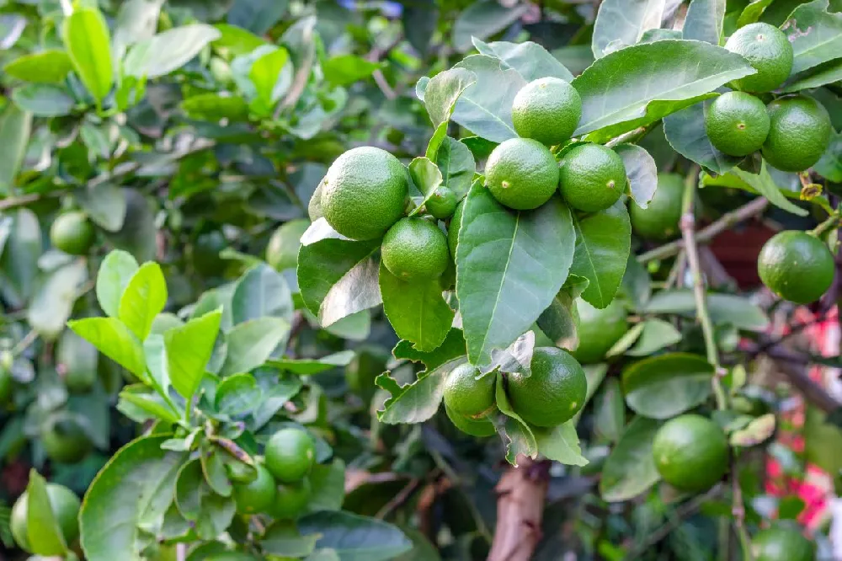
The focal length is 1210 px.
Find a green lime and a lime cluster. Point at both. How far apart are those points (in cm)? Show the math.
Green lime: at (365, 193), depth ~ 55.9 cm
Lime cluster: at (774, 120), depth ~ 63.1 cm
Difference in the image plane ~ 21.5 cm
Depth difference = 63.1 - 55.9 = 7.2 cm
Total distance = sqrt(difference in the image plane**2 + depth difference**2) = sqrt(21.5**2 + 7.2**2) = 22.7 cm
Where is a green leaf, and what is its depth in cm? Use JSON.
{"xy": [652, 83], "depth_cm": 58.3}
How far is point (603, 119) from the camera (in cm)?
58.9
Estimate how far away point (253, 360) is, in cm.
81.2
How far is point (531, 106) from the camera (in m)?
0.57
